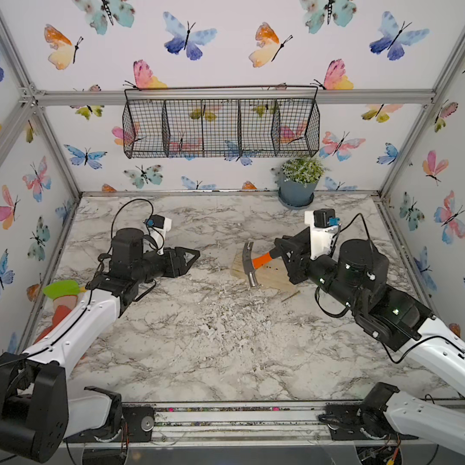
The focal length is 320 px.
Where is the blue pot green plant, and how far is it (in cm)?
(297, 178), 109.9 cm
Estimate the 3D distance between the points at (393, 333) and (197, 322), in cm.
54.4
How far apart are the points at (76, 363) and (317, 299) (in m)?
0.432
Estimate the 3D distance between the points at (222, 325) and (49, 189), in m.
0.735
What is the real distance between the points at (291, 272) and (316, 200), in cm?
65.6
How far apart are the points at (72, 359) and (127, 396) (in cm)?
39.9
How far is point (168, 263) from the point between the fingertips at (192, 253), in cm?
10.6
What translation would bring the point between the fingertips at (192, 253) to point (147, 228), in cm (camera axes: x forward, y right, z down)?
-9.3, -9.7, -6.5
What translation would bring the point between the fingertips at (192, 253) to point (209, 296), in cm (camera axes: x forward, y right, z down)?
14.1, 4.2, 14.0
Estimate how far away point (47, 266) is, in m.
1.085
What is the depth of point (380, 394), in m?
0.674
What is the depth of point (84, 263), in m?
1.044
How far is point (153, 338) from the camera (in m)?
0.886
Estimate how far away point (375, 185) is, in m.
1.247
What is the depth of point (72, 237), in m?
1.112
